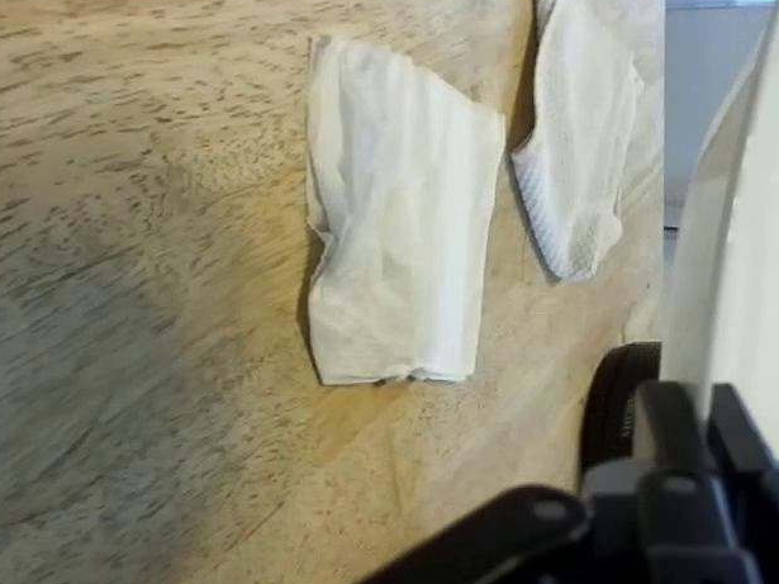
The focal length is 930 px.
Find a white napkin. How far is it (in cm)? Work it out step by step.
Position in the image: (405, 141)
Endpoints: (401, 378), (407, 60)
Size in pixels = √((407 − 401)² + (378 − 60)²) = 318 px
Real size ≈ 14.2 cm
Depth = focal length × real size / size in pixels = 930 × 14.2 / 318 = 41.5 cm
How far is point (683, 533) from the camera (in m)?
0.11
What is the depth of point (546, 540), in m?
0.11
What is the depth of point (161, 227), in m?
0.30
